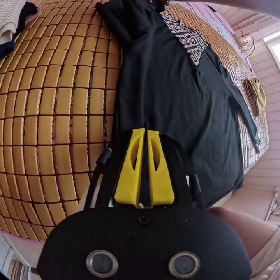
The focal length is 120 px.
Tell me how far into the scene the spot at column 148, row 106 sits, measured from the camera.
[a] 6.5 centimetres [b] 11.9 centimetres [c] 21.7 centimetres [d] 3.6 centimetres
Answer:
c
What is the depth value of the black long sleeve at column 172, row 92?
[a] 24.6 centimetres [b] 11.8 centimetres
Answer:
a
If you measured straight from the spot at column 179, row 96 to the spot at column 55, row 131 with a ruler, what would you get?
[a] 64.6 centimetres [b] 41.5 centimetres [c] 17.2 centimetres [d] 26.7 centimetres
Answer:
d
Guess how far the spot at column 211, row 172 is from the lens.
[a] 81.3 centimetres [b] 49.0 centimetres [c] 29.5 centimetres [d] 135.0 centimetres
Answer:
c
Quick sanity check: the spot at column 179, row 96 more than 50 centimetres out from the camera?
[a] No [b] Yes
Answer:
a
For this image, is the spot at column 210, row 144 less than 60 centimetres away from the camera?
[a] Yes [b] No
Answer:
a
